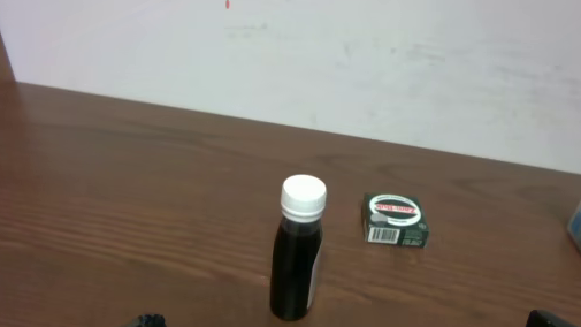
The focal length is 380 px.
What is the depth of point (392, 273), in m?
0.357
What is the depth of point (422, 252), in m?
0.389
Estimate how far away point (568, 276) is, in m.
0.389
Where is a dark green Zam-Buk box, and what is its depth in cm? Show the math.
Pixel: (395, 222)
Endpoints: (362, 216), (425, 222)
Size in the image = √((425 - 362)² + (222 - 216)²) = 63 px
Physical size ≈ 6.6 cm
Distance from the camera = focal length × physical size / size in the image = 380 × 6.6 / 63 = 39.8 cm
